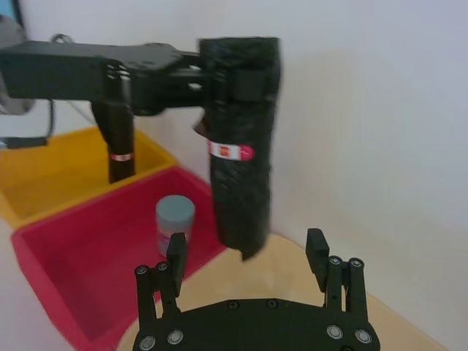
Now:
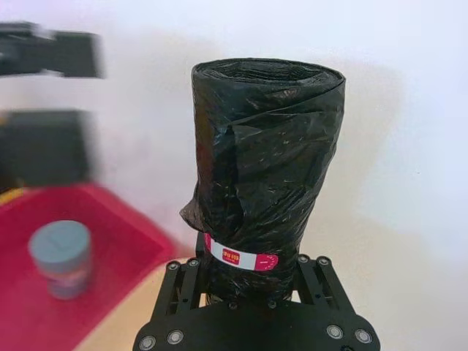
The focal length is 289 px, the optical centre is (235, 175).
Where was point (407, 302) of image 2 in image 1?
[457, 268]
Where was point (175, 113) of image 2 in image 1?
hidden
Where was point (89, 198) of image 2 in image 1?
[190, 185]
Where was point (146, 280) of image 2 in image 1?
hidden
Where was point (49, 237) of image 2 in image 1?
[168, 204]
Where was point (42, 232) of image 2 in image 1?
[164, 200]
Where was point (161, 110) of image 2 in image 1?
hidden
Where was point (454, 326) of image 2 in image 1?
out of view
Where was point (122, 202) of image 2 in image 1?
hidden
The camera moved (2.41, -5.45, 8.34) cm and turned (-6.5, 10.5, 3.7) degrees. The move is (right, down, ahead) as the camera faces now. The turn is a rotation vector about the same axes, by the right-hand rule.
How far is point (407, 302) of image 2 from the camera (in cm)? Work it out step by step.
Match in image 1: (457, 268)
Lens distortion: small
Corrected for the turn = (457, 268) rotated by (6.5, -10.5, -3.7) degrees = (382, 214)
Shift in y = 214 - 302 = -88 px
Pixels from centre = 214 - 175 = 39 px
Depth = (focal length * move down - pixels from centre * move ahead) / shift = (289 * (-5.45) - 39 * 8.34) / (-88) = (-1575.05 - 325.26) / (-88) = -1900.31 / (-88) = 21.6 cm
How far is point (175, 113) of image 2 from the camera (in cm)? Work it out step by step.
Match in image 1: hidden, so can't triangulate
Estimated depth ≈ 24.3 cm
